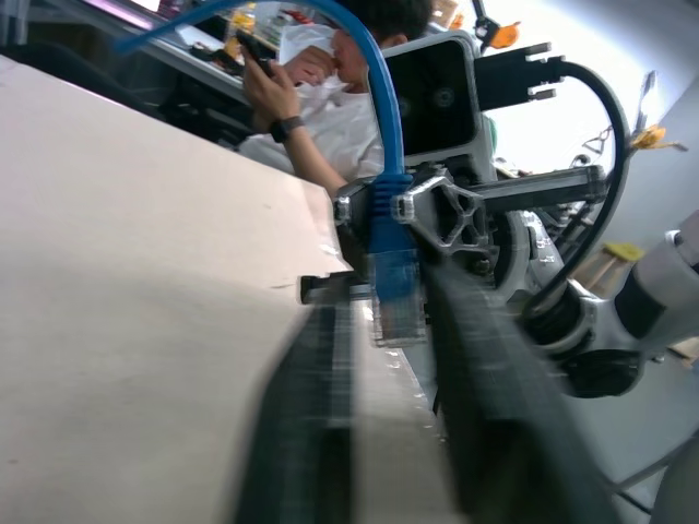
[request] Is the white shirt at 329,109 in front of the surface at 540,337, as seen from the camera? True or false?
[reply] False.
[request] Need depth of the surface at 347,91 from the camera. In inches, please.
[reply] 37.4 in.
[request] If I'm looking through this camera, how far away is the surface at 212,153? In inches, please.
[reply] 20.9 in.
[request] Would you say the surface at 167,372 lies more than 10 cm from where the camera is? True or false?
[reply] True.
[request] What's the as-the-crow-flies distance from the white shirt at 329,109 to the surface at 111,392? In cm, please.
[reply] 84.1 cm.
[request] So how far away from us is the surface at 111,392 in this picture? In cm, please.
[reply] 20.2 cm.
